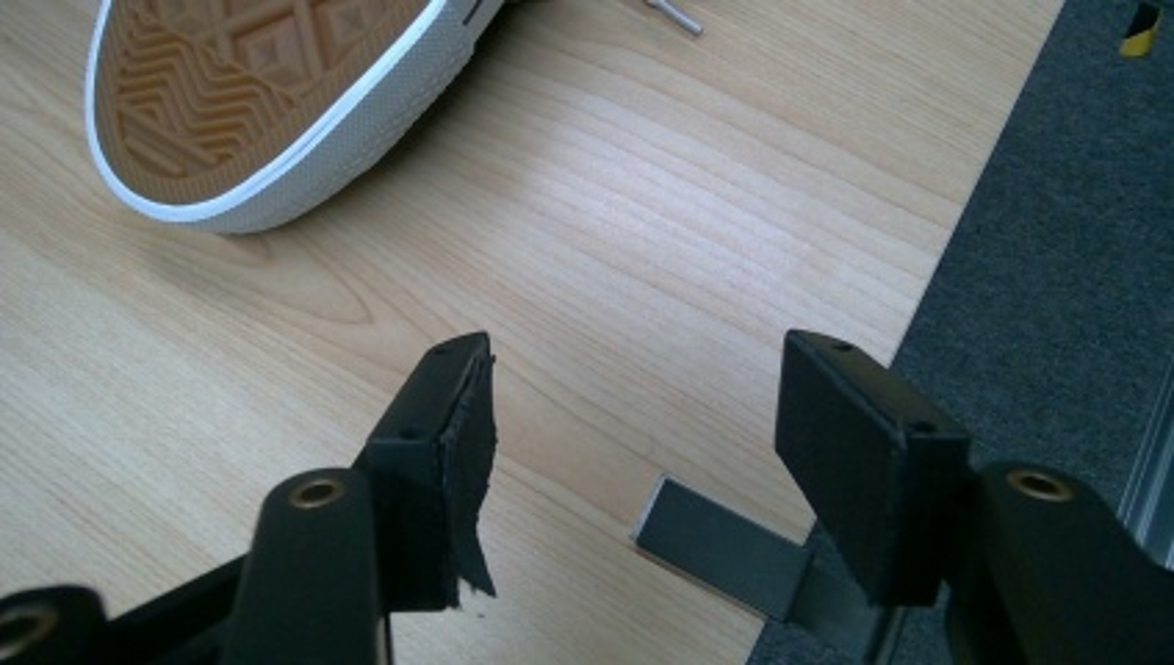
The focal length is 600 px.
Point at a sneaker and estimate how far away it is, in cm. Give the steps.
Location: (256, 95)
Opposite edges: (87, 116), (416, 116)
Span in the image = 416 - 87 = 329 px
Actual span ≈ 9.2 cm
Distance from the camera = focal length × actual span / span in the image = 600 × 9.2 / 329 = 16.8 cm
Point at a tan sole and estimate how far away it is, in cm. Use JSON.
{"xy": [222, 76], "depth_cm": 15.8}
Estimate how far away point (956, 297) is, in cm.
88.3
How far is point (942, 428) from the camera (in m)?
0.07
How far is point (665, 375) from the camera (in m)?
0.18
